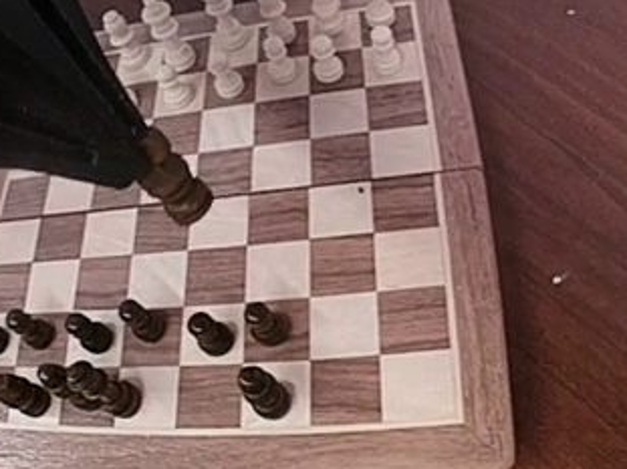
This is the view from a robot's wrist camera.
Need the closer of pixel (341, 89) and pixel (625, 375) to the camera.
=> pixel (625, 375)
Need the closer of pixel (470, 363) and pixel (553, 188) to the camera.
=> pixel (470, 363)
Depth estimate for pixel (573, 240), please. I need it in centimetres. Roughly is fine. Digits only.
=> 32
